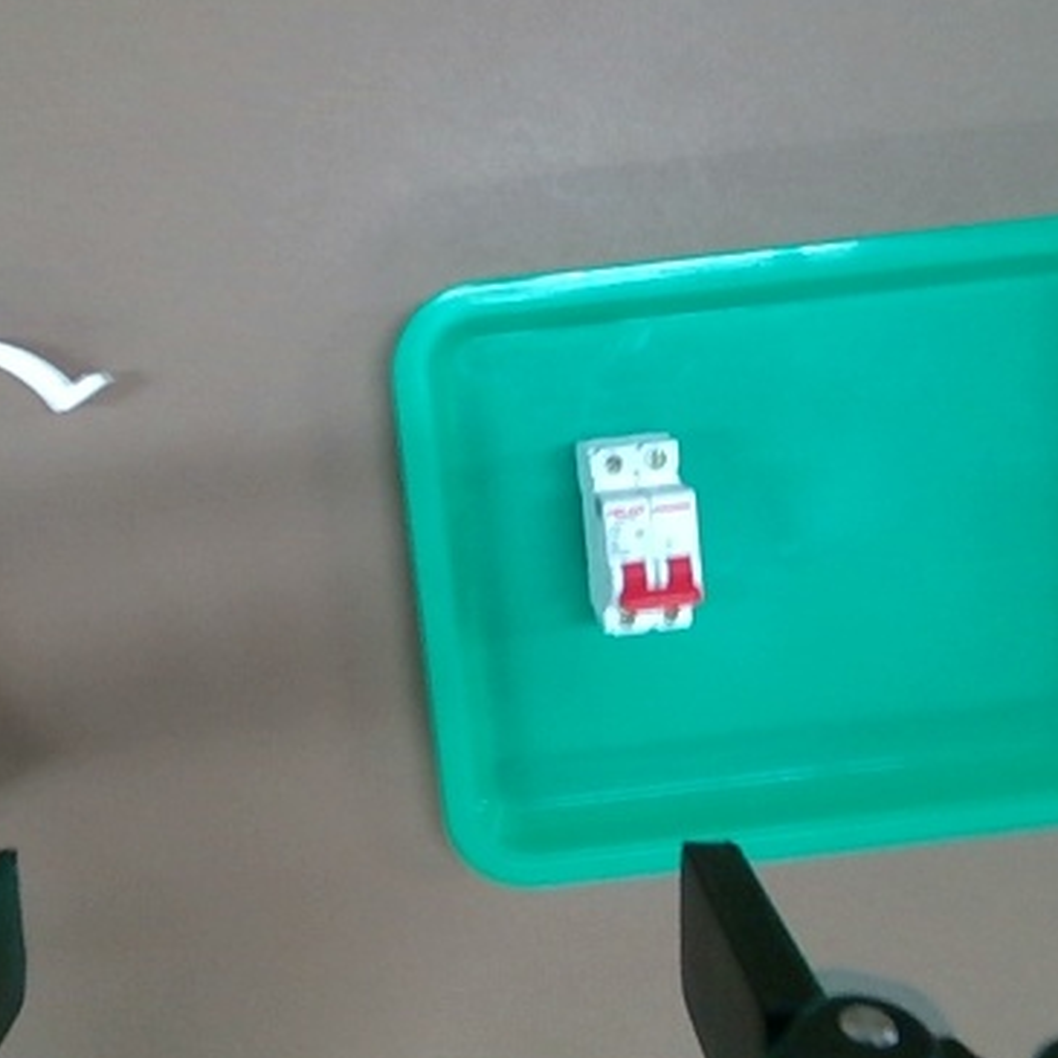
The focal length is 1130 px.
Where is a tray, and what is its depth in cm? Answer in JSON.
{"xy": [476, 627], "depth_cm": 49.4}
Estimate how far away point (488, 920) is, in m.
0.521
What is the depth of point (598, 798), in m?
0.507
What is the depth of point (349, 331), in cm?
47.8
